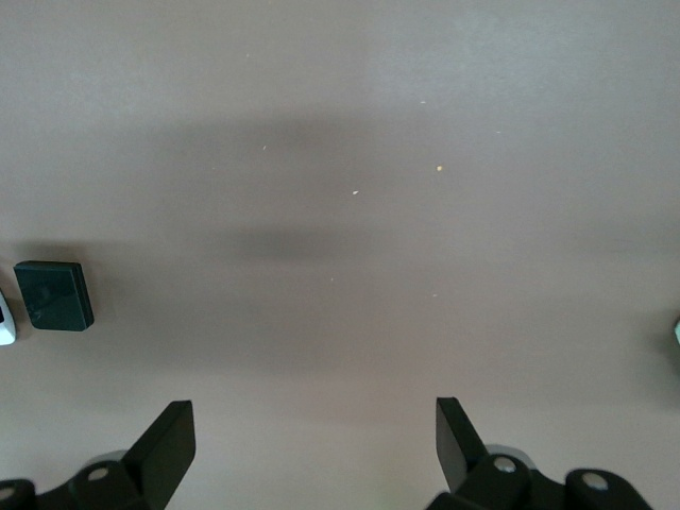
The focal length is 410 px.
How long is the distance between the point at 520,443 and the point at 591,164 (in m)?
0.331

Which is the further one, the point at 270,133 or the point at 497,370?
the point at 497,370

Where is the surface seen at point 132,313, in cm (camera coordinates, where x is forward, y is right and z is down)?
(48.7, -25.1, 6.8)

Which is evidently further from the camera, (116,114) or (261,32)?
(116,114)

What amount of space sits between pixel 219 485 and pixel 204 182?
429 mm

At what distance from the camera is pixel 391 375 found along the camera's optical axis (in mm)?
475

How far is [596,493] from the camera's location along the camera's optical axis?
9.1cm

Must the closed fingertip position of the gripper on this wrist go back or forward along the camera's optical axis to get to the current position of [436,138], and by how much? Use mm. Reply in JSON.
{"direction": "forward", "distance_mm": 213}

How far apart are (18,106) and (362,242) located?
14.71 inches

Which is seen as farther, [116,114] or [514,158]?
[116,114]

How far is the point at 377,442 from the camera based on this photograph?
0.514 m

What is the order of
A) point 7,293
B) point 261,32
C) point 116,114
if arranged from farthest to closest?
point 7,293 > point 116,114 > point 261,32

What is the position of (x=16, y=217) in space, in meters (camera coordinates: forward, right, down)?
(0.458, -0.367, -0.044)

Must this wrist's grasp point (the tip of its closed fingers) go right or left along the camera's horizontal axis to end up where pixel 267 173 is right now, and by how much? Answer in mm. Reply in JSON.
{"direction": "left", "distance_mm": 64}

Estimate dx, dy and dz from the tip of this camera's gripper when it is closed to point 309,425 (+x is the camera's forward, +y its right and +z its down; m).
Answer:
(0.353, -0.031, 0.153)

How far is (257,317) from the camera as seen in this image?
0.468m

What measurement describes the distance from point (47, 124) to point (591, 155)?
0.528 meters

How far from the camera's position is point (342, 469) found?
538mm

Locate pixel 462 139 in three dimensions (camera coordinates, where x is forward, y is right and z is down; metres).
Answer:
(0.374, 0.109, -0.107)

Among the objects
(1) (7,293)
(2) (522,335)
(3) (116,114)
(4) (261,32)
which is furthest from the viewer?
(1) (7,293)

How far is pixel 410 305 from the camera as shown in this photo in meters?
0.440

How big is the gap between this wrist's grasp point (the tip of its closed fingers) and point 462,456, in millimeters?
66

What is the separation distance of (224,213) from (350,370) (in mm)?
227

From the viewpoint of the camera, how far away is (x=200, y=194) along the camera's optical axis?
1.387ft

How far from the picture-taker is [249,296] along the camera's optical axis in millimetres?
460

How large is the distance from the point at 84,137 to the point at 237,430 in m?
0.389

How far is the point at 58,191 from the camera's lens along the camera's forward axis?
440mm
